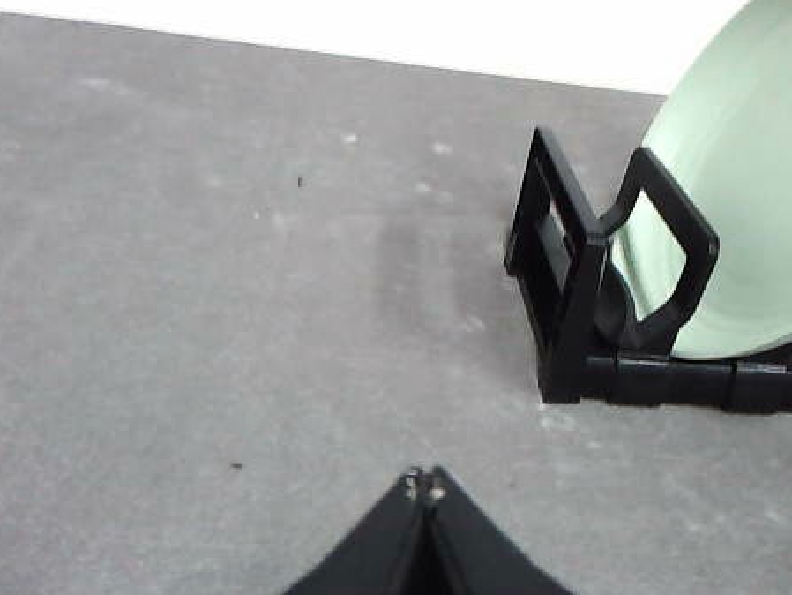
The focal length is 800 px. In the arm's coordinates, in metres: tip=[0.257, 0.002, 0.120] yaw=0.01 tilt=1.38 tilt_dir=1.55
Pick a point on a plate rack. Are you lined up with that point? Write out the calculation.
Plate rack: at (570, 290)
Where the gripper would land if lowered vertically: below the image
Offset right in the image ~ 0.065 m
Offset up in the image ~ 0.177 m
Image right, in the arm's axes = (cos(yaw), sin(yaw)) = (cos(0.01), sin(0.01)) = (1.000, 0.010)
Image up, in the arm's axes = (-sin(yaw), cos(yaw)) = (-0.010, 1.000)
Move = offset right * image right + offset up * image up = 0.065 * (1.000, 0.010) + 0.177 * (-0.010, 1.000) = (0.063, 0.178) m
New position = tip + move = (0.257, 0.002) + (0.063, 0.178) = (0.320, 0.180) m
Distance to move = sqrt(0.063**2 + 0.178**2) = 0.189 m
Lined up (within 0.02 m)? 0.189 >= 0.02, so no
